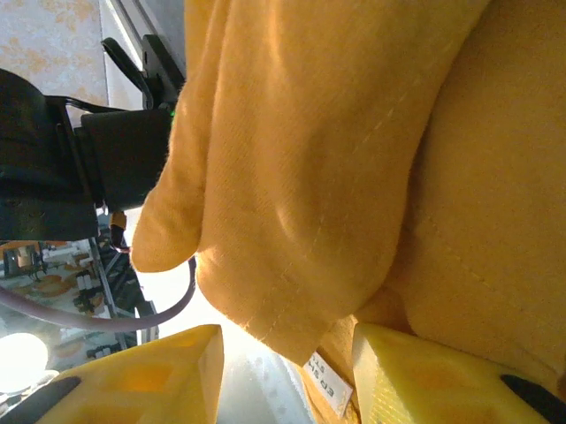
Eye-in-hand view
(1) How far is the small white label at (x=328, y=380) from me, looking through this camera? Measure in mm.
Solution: I'd say 122mm.
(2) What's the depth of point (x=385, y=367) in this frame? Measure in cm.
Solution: It's about 7.0cm away.
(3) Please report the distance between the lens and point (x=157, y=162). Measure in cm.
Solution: Looks like 21.3cm.
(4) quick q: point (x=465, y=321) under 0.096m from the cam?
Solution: Yes.
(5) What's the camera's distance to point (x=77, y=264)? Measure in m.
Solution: Somewhere near 2.862m.
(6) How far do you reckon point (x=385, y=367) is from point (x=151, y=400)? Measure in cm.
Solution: Estimated: 4.5cm.
